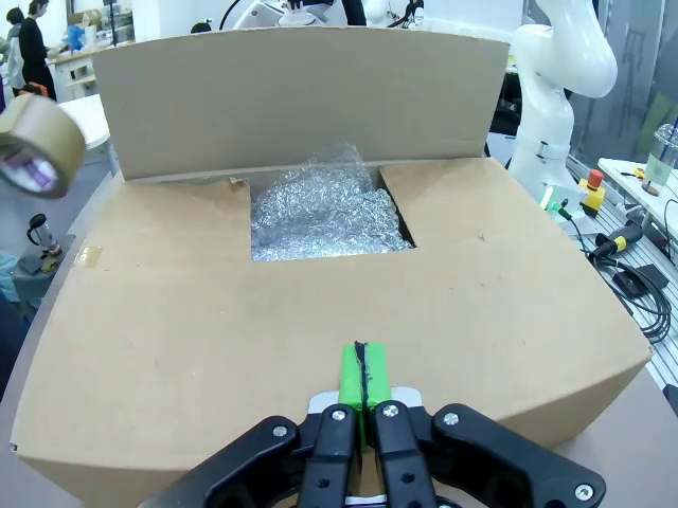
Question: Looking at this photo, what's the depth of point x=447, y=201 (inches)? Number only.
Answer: 11.3

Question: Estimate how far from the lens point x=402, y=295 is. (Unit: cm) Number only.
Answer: 20.6

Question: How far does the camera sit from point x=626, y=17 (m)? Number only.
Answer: 2.040

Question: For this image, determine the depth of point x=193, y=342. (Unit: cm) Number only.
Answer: 17.5

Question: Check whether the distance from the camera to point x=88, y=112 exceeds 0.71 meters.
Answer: yes

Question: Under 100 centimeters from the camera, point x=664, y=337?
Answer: yes

